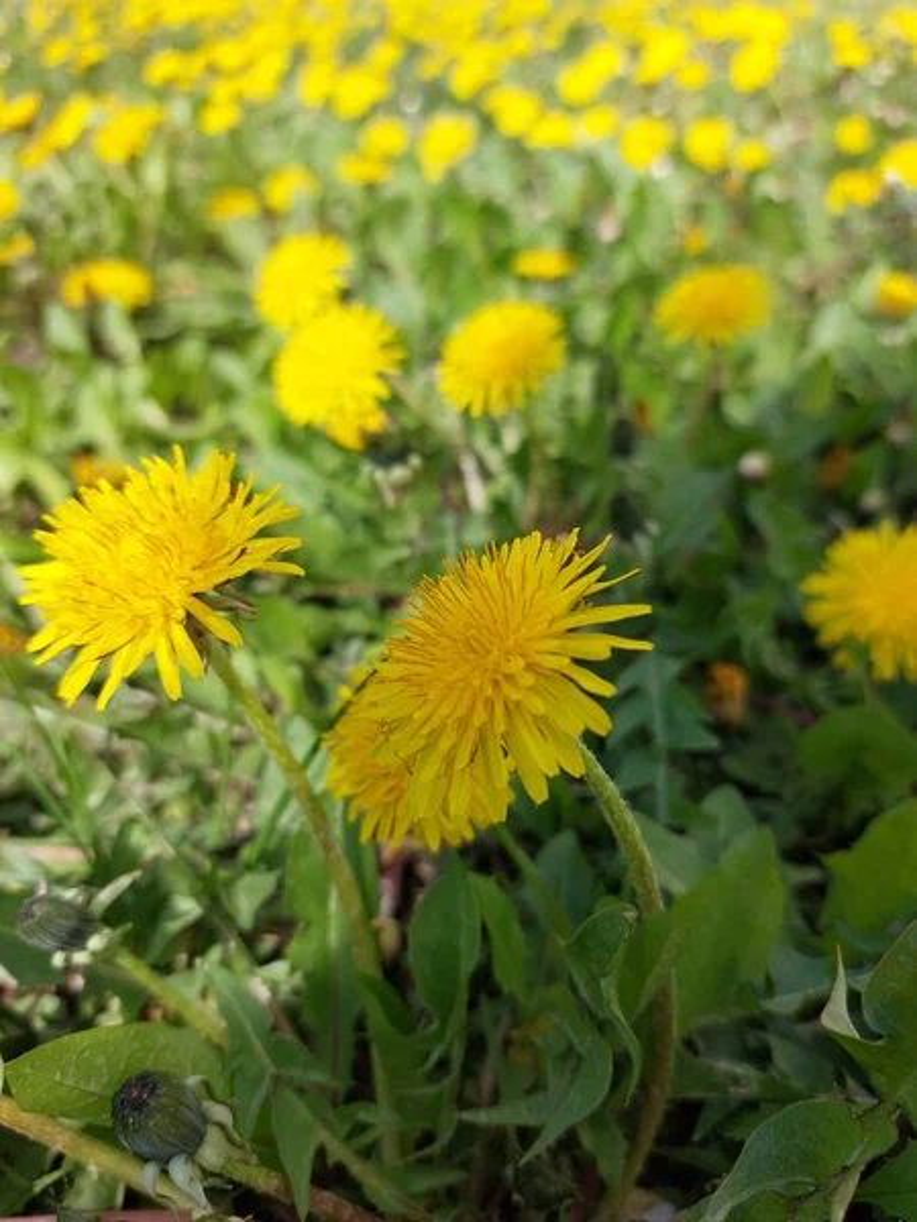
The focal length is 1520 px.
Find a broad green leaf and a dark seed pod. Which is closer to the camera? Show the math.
Broad green leaf: pixel (728, 929), depth ~ 24.7 cm
Dark seed pod: pixel (157, 1117), depth ~ 21.6 cm
Comparison: 21.6 < 24.7
Closer to the camera: dark seed pod
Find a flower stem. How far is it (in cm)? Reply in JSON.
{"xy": [329, 852], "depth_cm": 24.1}
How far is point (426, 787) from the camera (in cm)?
20.0
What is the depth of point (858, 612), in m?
0.304
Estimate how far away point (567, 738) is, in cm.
19.7
